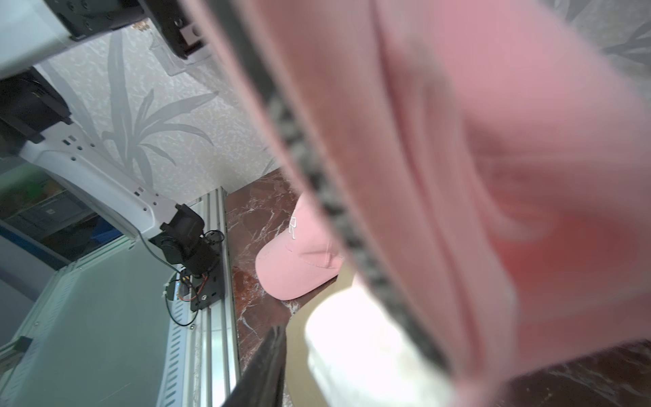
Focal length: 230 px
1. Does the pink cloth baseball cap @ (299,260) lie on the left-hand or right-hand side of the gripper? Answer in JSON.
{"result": "left"}
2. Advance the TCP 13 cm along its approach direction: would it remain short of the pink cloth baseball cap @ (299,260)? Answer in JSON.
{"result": true}
